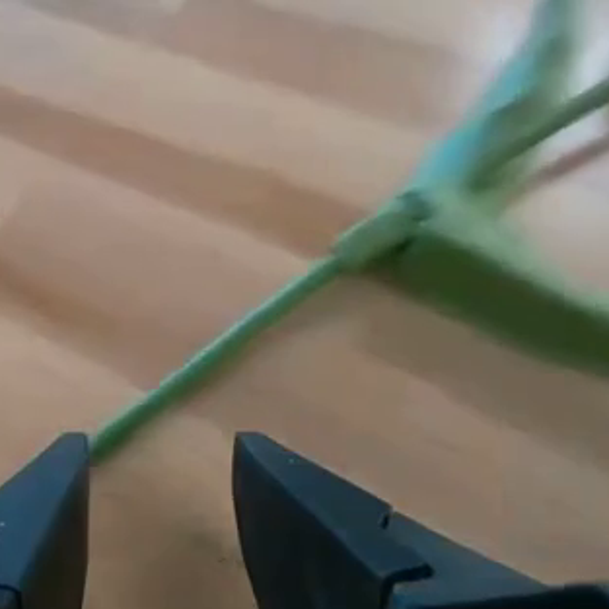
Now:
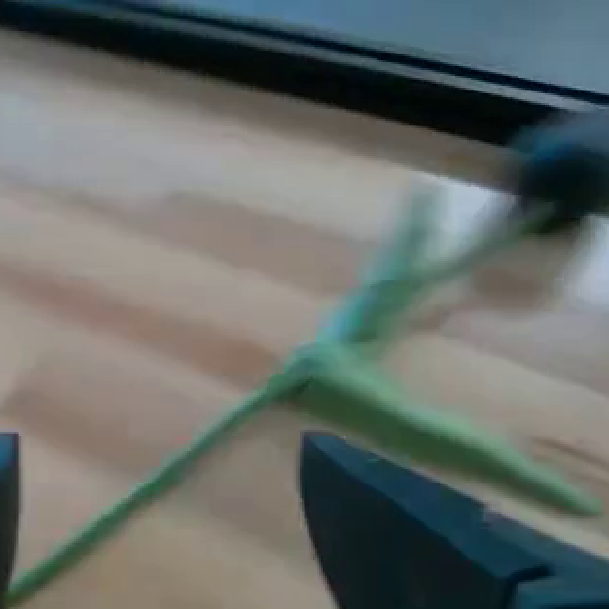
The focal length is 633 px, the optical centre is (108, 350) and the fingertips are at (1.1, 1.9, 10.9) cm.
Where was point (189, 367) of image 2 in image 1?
[235, 224]
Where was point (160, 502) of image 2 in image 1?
[193, 405]
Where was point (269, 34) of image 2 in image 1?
out of view
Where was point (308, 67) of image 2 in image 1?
out of view
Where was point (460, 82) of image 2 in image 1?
out of view
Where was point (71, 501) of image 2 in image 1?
[67, 396]
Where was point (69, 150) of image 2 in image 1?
out of view
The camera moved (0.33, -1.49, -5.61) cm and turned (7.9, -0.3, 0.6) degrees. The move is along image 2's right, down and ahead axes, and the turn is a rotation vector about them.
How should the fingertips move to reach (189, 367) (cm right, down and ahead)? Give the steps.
Match in image 1: (235, 224)
Lens distortion: small
With the camera's turn undone = (235, 224) rotated by (-7.9, 0.3, -0.6) degrees = (235, 311)
Shift in y = 311 - 367 = -56 px
Pixels from centre = 311 - 350 = -39 px
Depth = (focal length * move down - pixels from centre * move ahead) / shift = (633 * (-1.49) - (-39) * (-5.61)) / (-56) = (-943.17 - 218.79) / (-56) = -1161.96 / (-56) = 20.7 cm
Right of the camera = (x - centre x) * depth / focal length = (189 - 108) * 20.7 / 633 = 2.6 cm
Down from the camera = (y - centre y) * depth / focal length = (367 - 350) * 20.7 / 633 = 0.6 cm
From the fingertips = (right, down, depth) - fingertips = (2.6, 0.6, 20.7) - (1.1, 1.9, 10.9) = (1.5, -1.3, 9.8) cm
Would the fingertips close on that exact spot? no
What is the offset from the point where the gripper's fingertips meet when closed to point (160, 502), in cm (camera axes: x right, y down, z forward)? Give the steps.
Match in image 1: (193, 405)
Lens distortion: small
With the camera's turn undone = (193, 405) rotated by (-7.9, 0.3, -0.6) degrees = (199, 494)
Shift in x = 199 - 160 = 39 px
Pixels from centre = 199 - 108 = 91 px
Depth = (focal length * move right - pixels from centre * move ahead) / shift = (633 * 0.33 - 91 * (-5.61)) / 39 = (208.89 - (-510.51)) / 39 = 719.4 / 39 = 18.4 cm
Right of the camera = (x - centre x) * depth / focal length = (160 - 108) * 18.4 / 633 = 1.5 cm
Down from the camera = (y - centre y) * depth / focal length = (502 - 350) * 18.4 / 633 = 4.4 cm
From the fingertips = (right, down, depth) - fingertips = (1.5, 4.4, 18.4) - (1.1, 1.9, 10.9) = (0.4, 2.5, 7.5) cm
Would the fingertips close on that exact spot? no
